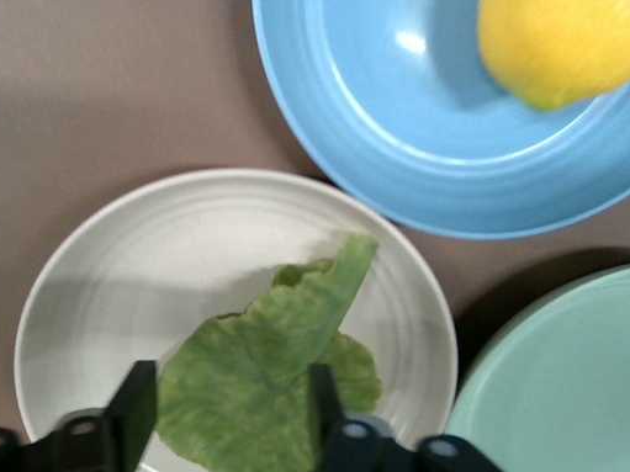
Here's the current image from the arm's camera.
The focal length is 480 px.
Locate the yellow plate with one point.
yellow plate not found
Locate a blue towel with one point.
no blue towel in view
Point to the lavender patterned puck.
no lavender patterned puck in this image
